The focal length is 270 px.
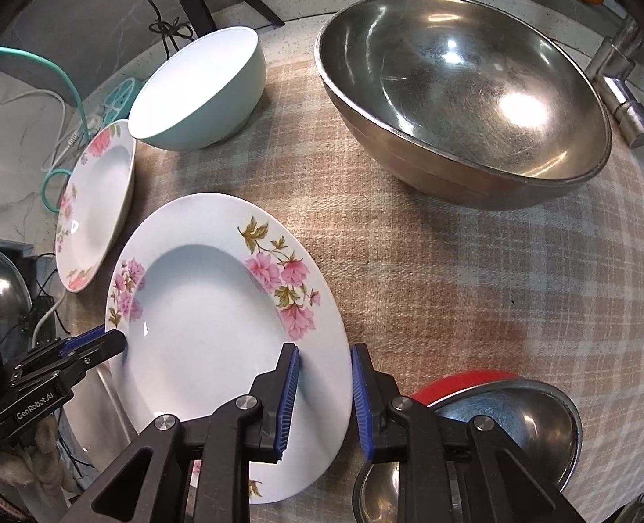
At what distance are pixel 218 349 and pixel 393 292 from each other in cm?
10.7

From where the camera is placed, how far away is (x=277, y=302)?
12.6cm

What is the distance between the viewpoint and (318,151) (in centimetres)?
15.9

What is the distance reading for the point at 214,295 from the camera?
5.93 inches

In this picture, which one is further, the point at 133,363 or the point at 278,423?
the point at 133,363

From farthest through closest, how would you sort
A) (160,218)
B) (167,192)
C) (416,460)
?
(167,192), (160,218), (416,460)

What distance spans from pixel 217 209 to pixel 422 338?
5.10 inches

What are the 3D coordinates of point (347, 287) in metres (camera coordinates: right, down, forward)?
(0.014, 0.014, 0.144)

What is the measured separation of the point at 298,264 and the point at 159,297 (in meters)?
0.112

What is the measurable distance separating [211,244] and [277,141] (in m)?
0.083

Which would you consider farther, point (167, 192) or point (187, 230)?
point (167, 192)

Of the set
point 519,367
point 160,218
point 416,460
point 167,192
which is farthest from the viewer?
point 167,192

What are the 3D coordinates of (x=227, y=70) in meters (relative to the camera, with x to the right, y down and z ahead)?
(-0.055, -0.113, 0.122)

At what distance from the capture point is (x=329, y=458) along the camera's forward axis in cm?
10.6

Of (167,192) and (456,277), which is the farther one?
(167,192)

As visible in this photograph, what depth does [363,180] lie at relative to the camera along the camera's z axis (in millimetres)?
149

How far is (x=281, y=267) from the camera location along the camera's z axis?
0.125m

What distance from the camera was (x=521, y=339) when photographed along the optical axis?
11.6 cm

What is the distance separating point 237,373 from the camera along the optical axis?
142 mm

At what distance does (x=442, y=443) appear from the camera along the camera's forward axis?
60 mm

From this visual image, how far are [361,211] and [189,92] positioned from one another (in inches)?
5.15

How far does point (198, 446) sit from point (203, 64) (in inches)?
8.06

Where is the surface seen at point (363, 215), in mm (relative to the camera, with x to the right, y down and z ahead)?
(23, -26, 147)
